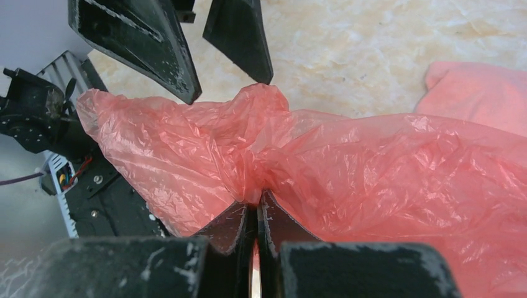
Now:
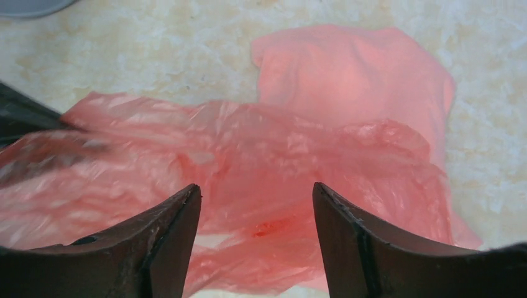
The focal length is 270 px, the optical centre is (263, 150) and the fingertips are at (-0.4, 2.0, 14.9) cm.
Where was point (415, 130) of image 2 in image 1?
out of view
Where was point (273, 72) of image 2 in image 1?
[445, 97]
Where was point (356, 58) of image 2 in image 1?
out of view
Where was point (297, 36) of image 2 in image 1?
[493, 73]
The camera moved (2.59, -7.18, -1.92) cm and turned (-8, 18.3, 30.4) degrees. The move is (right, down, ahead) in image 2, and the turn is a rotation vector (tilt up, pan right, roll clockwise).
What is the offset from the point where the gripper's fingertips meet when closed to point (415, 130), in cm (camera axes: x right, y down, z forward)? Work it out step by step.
Match in image 1: out of view, so can't triangulate
Depth ~ 29.8 cm
Right of the camera ~ 16.9 cm
Down from the camera ~ -2.3 cm
Offset = (right, down, depth) - fingertips = (16.9, -2.3, 29.8) - (-0.4, 2.0, 14.9) = (17.3, -4.3, 14.9) cm
Would the fingertips close on that exact spot? no
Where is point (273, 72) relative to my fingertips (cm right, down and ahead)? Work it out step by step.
Match in image 1: (445, 97)
Lens distortion: small
With the camera's turn undone = (445, 97) rotated by (8, -18.3, -30.4) degrees = (294, 8)
Parallax in y = 8 - 72 = -64 px
Pixels from centre = 8 - 150 = -142 px
Depth = (focal length * move down - pixels from centre * move ahead) / parallax = (270 * (-7.18) - (-142) * (-1.92)) / (-64) = (-1938.6 - 272.64) / (-64) = -2211.24 / (-64) = 34.6 cm
Right of the camera = (x - centre x) * depth / focal length = (273 - 263) * 34.6 / 270 = 1.3 cm
Down from the camera = (y - centre y) * depth / focal length = (72 - 150) * 34.6 / 270 = -10.0 cm
Offset = (right, down, depth) - fingertips = (1.3, -10.0, 34.6) - (-0.4, 2.0, 14.9) = (1.7, -12.0, 19.7) cm
Would the fingertips close on that exact spot? no
